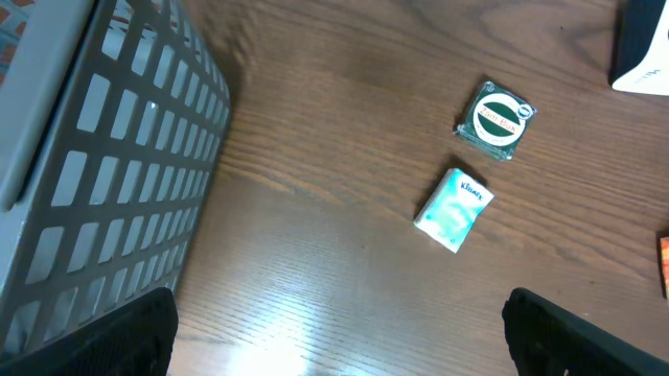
**wondering how long the mint wipes pack at pixel (461, 197) is**
It's 73 millimeters long.

**Before the grasp: does the mint wipes pack at pixel (461, 197) fit within a 30 millimeters grip aperture?**
no

**the dark green round-labelled Zam-Buk tin at pixel (500, 114) how wide**
Around 63 millimeters, I'd say.

